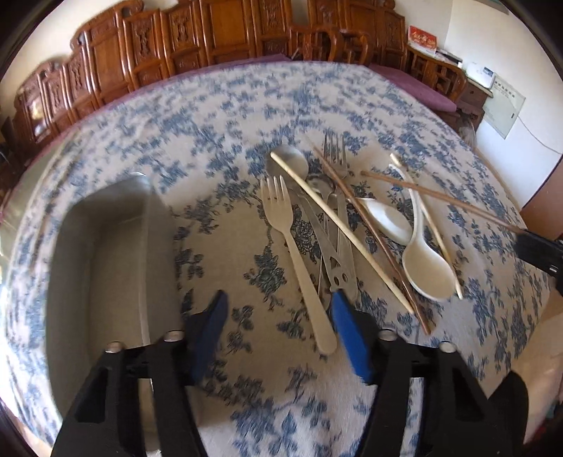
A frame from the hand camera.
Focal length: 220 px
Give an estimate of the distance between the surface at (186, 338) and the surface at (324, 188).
Approx. 17.3 cm.
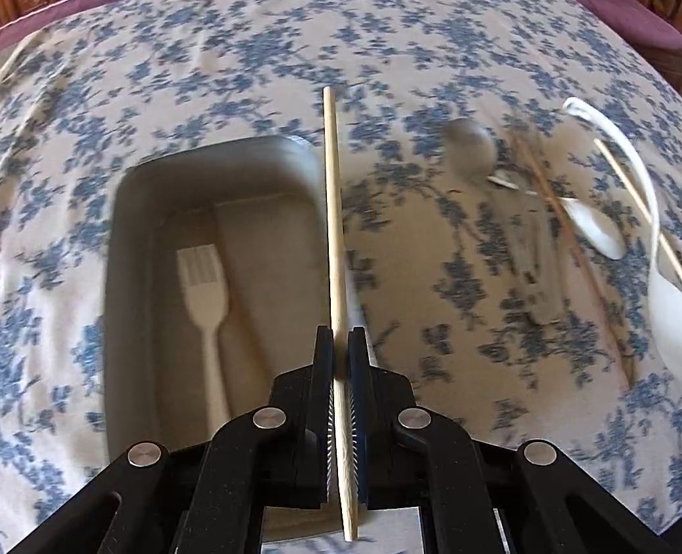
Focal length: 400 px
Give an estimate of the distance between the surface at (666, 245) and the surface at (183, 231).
Approx. 37.6 cm.
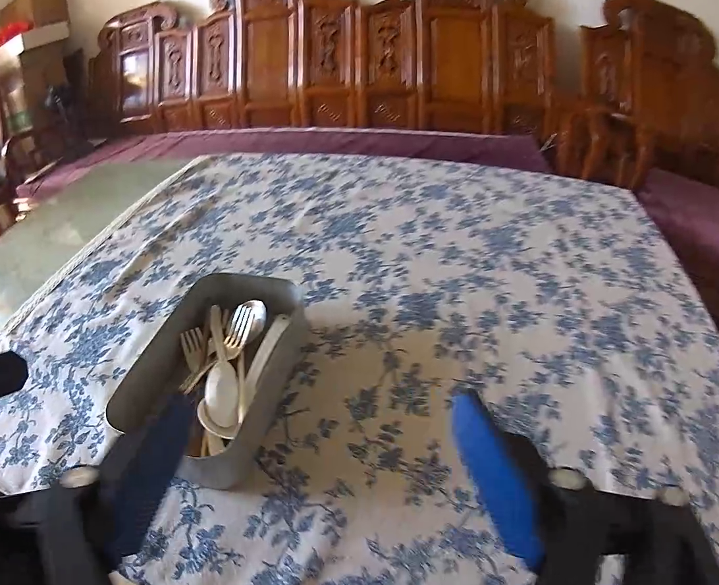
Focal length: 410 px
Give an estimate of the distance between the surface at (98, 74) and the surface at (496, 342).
Approx. 216.3 cm.
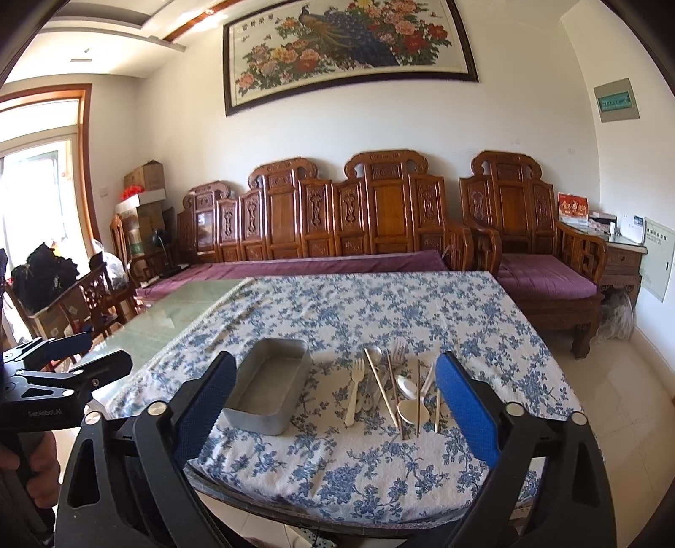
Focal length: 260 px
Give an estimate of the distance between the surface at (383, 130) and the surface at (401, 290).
Approx. 117.1 cm.
